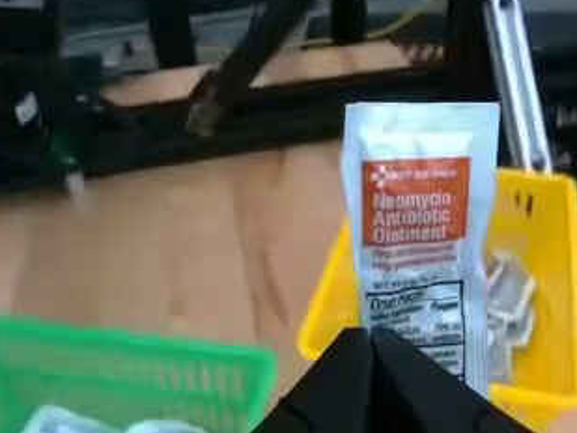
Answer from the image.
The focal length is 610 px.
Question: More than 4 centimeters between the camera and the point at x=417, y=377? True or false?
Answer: true

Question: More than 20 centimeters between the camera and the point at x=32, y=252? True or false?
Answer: true

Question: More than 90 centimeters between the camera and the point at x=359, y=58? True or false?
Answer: false

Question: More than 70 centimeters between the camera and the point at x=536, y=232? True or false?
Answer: false

